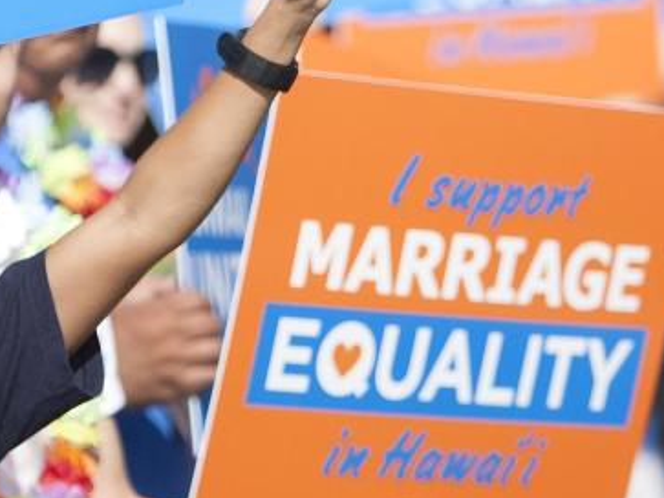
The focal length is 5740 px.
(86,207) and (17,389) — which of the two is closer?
(17,389)

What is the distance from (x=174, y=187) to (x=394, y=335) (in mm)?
1247

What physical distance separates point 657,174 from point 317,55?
7.35ft

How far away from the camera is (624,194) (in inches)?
309

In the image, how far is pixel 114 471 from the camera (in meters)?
8.32

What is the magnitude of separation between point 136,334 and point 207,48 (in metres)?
0.56

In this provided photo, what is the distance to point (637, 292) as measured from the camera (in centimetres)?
790

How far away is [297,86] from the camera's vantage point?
285 inches

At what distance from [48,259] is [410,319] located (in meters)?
1.23

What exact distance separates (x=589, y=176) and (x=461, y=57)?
13.4 ft

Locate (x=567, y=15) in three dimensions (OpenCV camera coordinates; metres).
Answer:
(0.50, -0.49, 12.15)

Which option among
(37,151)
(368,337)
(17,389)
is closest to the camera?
(17,389)

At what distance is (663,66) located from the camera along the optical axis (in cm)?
1310

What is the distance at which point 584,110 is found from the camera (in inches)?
304

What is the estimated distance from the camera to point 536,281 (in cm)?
772

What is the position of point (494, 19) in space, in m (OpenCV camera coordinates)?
(0.34, -0.48, 11.88)

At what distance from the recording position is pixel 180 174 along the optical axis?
6349mm

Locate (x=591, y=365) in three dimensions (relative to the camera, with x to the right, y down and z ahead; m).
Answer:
(0.36, 0.16, 7.86)

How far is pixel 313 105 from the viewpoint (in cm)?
729

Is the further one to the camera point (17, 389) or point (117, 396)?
point (117, 396)

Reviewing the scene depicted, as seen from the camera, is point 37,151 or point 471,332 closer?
point 471,332

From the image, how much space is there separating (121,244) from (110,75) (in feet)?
12.0

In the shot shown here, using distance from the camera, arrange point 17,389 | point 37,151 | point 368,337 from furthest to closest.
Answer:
point 37,151 > point 368,337 > point 17,389
